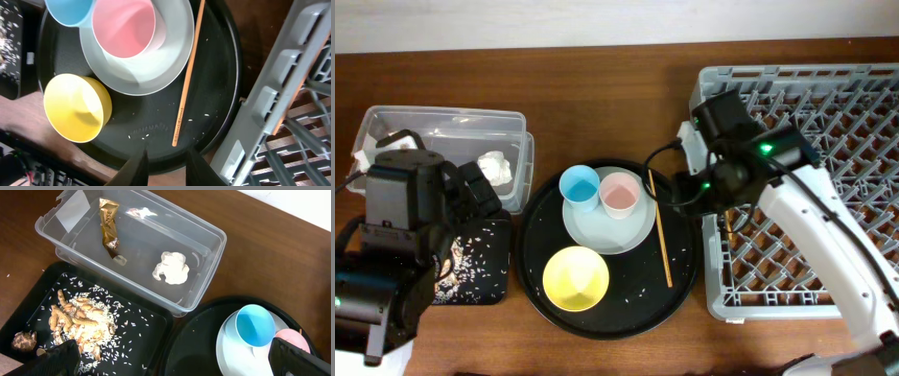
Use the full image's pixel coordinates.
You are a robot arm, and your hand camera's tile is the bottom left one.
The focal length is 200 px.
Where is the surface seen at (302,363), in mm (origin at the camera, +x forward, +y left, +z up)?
(69, -51, -30)

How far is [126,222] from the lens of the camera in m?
0.48

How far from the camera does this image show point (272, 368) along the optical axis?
0.09m

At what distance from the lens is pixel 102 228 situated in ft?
1.48

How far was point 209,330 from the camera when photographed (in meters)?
0.42

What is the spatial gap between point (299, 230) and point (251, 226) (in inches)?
6.05

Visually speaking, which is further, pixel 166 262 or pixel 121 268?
pixel 121 268

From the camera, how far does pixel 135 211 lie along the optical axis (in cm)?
47.5

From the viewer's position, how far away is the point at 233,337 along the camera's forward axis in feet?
1.26

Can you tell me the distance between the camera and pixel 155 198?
40.3 centimetres

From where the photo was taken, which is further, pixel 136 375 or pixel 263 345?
pixel 136 375

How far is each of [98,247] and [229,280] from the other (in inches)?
12.62

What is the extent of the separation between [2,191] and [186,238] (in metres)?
0.45

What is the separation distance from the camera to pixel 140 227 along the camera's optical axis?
482 mm

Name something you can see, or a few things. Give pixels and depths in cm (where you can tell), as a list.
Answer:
- clear tub (139, 243)
- flat black tray (133, 346): 40.0 cm

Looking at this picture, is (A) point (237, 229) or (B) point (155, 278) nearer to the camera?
(B) point (155, 278)

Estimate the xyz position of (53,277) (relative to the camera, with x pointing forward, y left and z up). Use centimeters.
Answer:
(41.8, 23.3, 1.1)

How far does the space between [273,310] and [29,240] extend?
57.5cm
